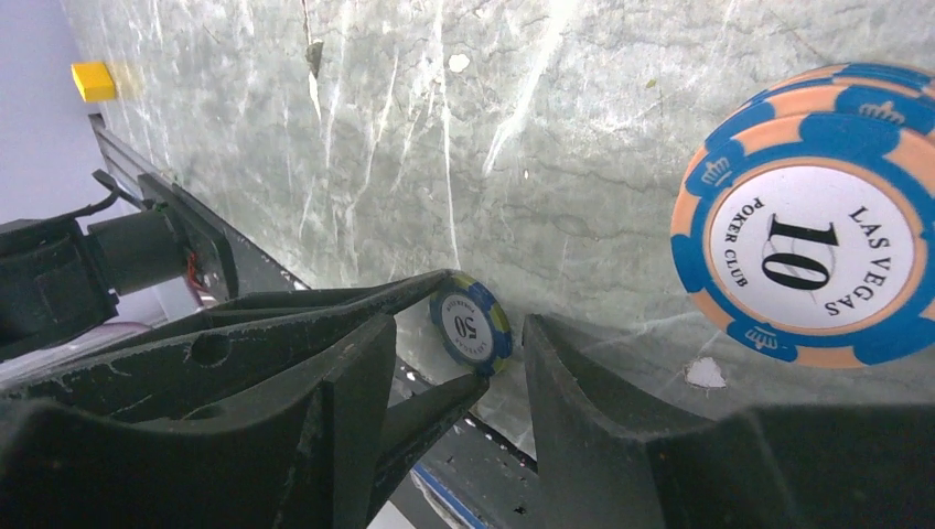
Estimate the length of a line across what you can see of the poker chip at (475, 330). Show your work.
True span: about 3.6 cm
Edges: (444, 285), (500, 368)
Apparent span = sqrt((500 - 444)^2 + (368 - 285)^2) = 100 px
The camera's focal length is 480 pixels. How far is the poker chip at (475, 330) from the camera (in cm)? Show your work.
Distance = focal length * true span / apparent span = 480 * 3.6 / 100 = 17.3 cm
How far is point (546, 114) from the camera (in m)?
0.12
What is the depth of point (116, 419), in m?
0.10
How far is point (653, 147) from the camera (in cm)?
10.6
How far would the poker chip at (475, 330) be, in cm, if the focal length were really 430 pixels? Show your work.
Distance = focal length * true span / apparent span = 430 * 3.6 / 100 = 15.5 cm
